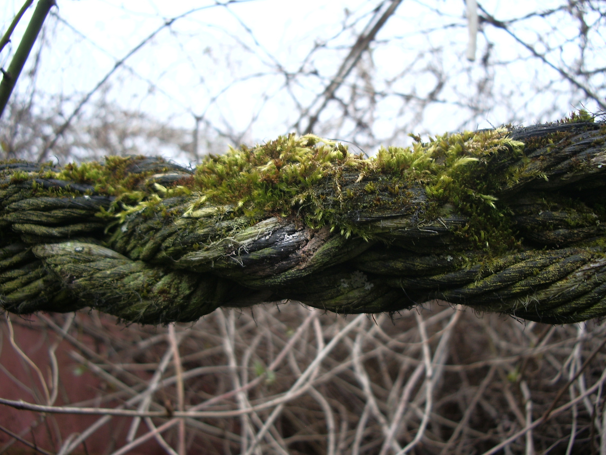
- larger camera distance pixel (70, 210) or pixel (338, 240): Pixel (70, 210).
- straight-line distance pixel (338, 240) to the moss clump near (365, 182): 2.2 cm.
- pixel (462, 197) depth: 15.1 cm.
